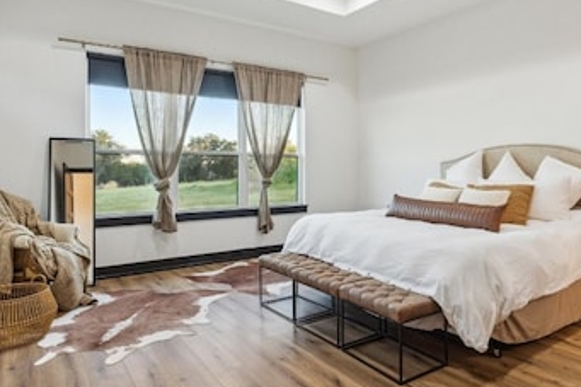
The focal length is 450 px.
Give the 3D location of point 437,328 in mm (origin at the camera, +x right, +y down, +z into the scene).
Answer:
(894, 806, 2651)

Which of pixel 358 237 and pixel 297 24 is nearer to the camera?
pixel 358 237

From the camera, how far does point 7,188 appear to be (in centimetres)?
417

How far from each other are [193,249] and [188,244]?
0.08 metres

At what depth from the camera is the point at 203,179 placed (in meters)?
5.25

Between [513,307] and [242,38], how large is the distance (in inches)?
167

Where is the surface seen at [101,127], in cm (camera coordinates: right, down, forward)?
(-190, -69, 469)

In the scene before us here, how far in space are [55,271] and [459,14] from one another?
4.63m

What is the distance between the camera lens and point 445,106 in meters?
4.99

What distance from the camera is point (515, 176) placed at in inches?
157

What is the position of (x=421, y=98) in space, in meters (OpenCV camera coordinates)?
(1.63, -1.18, 5.30)

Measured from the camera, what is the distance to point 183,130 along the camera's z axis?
4.87 metres

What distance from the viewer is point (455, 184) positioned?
4276 millimetres

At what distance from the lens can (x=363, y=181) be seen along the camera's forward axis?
624 cm

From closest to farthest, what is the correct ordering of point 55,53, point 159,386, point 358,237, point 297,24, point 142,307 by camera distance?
1. point 159,386
2. point 358,237
3. point 142,307
4. point 55,53
5. point 297,24

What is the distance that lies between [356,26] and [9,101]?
373 cm

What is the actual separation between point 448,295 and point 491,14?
11.3 ft

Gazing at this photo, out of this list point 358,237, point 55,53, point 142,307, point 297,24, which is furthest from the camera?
point 297,24

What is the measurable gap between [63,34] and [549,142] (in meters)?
4.72

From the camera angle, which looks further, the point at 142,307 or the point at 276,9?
the point at 276,9

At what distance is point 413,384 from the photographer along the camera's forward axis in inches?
89.1

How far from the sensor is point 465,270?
231 centimetres

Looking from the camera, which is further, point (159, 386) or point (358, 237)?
point (358, 237)
